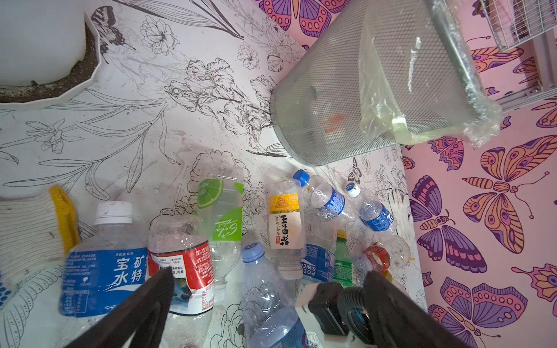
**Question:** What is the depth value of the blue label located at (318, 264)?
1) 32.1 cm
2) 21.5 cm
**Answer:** 1) 32.1 cm

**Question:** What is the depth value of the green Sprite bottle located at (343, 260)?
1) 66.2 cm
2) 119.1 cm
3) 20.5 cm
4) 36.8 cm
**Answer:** 4) 36.8 cm

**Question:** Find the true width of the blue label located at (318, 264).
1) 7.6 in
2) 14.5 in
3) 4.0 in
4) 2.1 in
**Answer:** 4) 2.1 in

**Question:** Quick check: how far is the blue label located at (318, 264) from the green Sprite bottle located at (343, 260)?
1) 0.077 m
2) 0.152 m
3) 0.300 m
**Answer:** 1) 0.077 m

